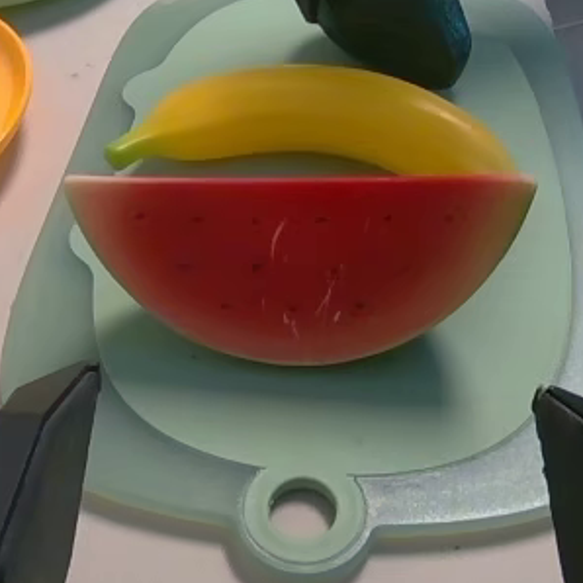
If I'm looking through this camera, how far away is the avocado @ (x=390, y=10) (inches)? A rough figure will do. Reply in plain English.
Relative to the camera, the avocado @ (x=390, y=10) sits at a depth of 13 in.
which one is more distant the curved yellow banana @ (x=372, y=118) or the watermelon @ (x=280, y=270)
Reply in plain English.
In terms of distance to the camera, between the curved yellow banana @ (x=372, y=118) and the watermelon @ (x=280, y=270) the larger belongs to the curved yellow banana.
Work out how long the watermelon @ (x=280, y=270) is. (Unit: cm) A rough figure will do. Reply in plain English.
The physical length of the watermelon @ (x=280, y=270) comes to roughly 11 cm.
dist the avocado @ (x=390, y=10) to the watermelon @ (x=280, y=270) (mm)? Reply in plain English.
The straight-line distance between the avocado @ (x=390, y=10) and the watermelon @ (x=280, y=270) is 175 mm.
